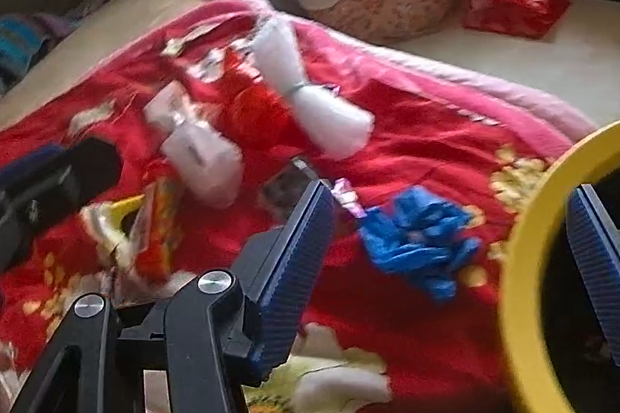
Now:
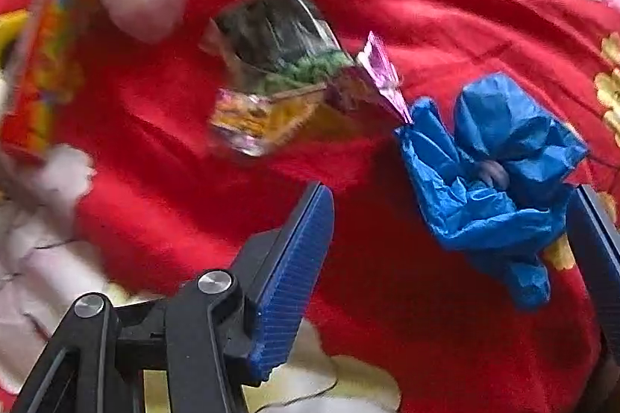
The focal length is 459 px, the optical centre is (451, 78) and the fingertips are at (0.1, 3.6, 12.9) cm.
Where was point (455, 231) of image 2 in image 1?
[385, 260]
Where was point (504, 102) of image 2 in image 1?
[415, 199]
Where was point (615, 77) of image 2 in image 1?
[506, 171]
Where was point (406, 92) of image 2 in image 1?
[364, 204]
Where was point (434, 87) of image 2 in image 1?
[390, 203]
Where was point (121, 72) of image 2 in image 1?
[208, 226]
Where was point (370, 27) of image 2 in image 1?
[353, 178]
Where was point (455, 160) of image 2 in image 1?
[393, 233]
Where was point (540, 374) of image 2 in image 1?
[471, 348]
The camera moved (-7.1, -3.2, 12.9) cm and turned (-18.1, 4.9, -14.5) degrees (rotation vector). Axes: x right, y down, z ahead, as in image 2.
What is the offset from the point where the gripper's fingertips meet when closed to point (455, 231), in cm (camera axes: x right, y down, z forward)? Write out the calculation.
Same point in image 1: (385, 260)
Lens distortion: too large to triangulate
Estimated depth ≈ 12.4 cm
Right of the camera ≈ 0.1 cm
Down from the camera ≈ 4.3 cm
Offset = (right, down, depth) - fingertips = (0.1, 4.3, 12.4) - (0.1, 3.6, 12.9) = (0.0, 0.7, -0.5) cm
Is that point where the fingertips would close? yes
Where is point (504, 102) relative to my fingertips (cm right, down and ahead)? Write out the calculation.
Same point in image 1: (415, 199)
Lens distortion: small
Corrected for the turn = (415, 199) rotated by (18.1, -4.9, 14.5) degrees = (366, 36)
Shift in x = 366 - 504 = -138 px
Pixels from centre = 366 - 451 = -85 px
Depth = (focal length * move right - pixels from centre * move ahead) / shift = (459 * (-7.1) - (-85) * 12.9) / (-138) = (-3258.9 - (-1096.5)) / (-138) = -2162.4 / (-138) = 15.7 cm
Right of the camera = (x - centre x) * depth / focal length = (504 - 451) * 15.7 / 459 = 1.8 cm
Down from the camera = (y - centre y) * depth / focal length = (102 - 78) * 15.7 / 459 = 0.8 cm
Offset = (right, down, depth) - fingertips = (1.8, 0.8, 15.7) - (0.1, 3.6, 12.9) = (1.7, -2.8, 2.8) cm
Is that point where the fingertips would close? no
